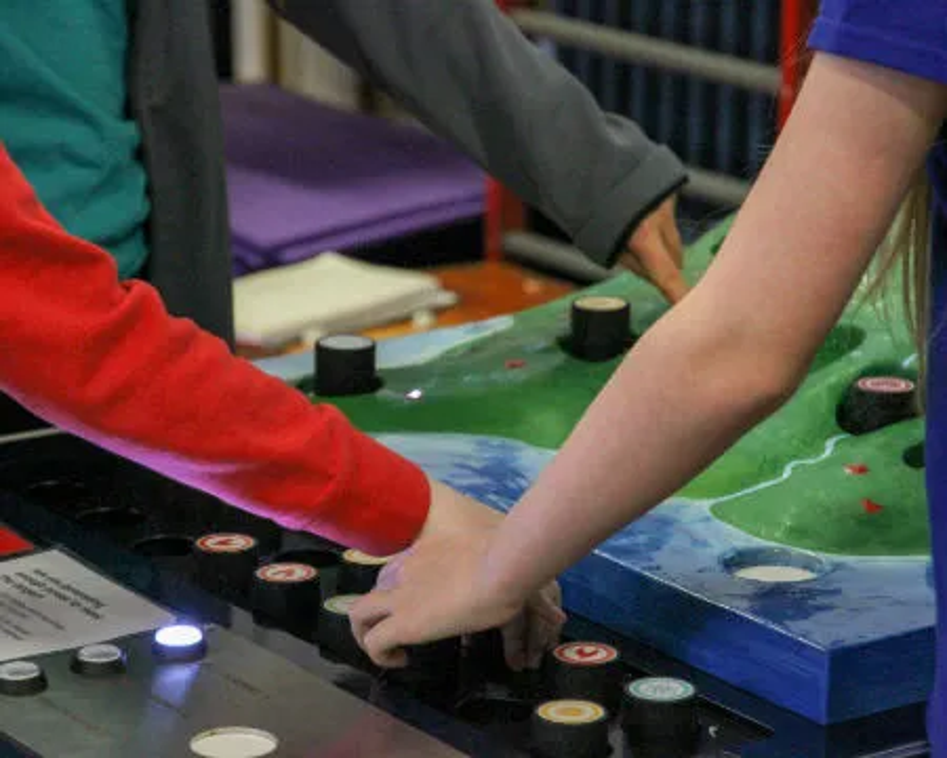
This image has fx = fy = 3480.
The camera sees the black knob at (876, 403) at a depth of 246.1 cm.
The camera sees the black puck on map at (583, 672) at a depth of 212.6 cm.
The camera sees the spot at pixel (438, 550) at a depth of 218.6 cm.
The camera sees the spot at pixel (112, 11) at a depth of 262.2 cm.
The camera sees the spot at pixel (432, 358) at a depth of 272.1 cm.
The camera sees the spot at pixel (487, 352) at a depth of 272.3 cm.
